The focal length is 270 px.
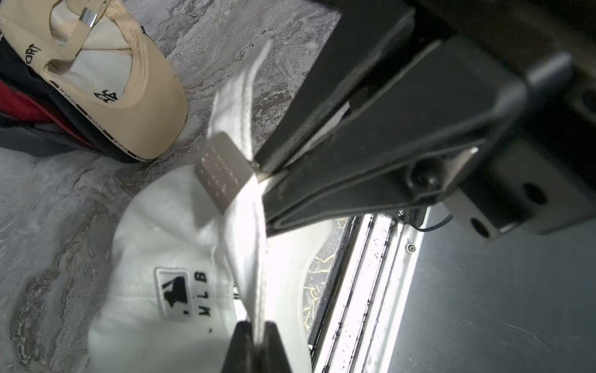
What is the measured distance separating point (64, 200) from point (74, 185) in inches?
0.99

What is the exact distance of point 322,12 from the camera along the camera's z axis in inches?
20.14

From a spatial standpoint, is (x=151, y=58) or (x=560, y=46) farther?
(x=151, y=58)

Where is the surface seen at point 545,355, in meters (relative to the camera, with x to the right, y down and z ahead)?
(0.319, 0.209, 0.408)

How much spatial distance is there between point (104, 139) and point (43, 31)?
0.151 metres

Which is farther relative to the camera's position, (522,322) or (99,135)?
(522,322)

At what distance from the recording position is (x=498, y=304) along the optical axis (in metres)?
0.418

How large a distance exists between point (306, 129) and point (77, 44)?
435mm

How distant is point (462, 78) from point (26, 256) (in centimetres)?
53.2

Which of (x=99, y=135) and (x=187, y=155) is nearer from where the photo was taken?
(x=99, y=135)

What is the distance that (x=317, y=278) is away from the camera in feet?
1.301

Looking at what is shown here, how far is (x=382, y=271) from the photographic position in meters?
0.410

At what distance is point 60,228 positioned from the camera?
0.359 metres

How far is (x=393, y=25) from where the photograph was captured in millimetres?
82

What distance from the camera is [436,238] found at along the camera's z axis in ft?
1.409

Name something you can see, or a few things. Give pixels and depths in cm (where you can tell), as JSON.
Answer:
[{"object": "metal buckle", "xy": [222, 175]}, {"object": "strap", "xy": [253, 250], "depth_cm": 9.5}]

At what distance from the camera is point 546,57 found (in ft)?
0.234

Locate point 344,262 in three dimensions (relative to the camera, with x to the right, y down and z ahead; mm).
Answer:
(64, 103, 407)
